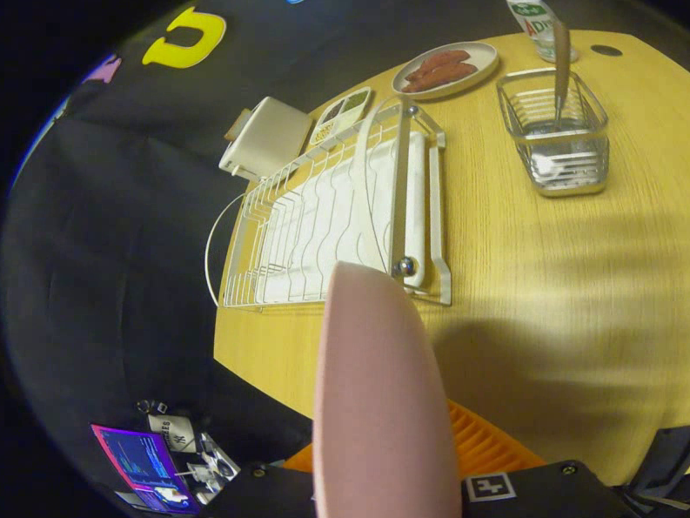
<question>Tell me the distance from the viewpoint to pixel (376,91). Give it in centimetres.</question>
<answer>51.2 centimetres</answer>
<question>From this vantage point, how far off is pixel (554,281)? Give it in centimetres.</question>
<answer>17.7 centimetres</answer>
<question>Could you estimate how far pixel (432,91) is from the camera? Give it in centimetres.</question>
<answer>33.3 centimetres</answer>
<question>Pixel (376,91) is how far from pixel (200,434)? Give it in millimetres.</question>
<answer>1386 millimetres</answer>
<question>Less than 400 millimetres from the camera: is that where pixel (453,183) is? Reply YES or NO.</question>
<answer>YES</answer>
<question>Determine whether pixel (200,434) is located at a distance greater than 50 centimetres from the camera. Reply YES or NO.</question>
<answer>YES</answer>
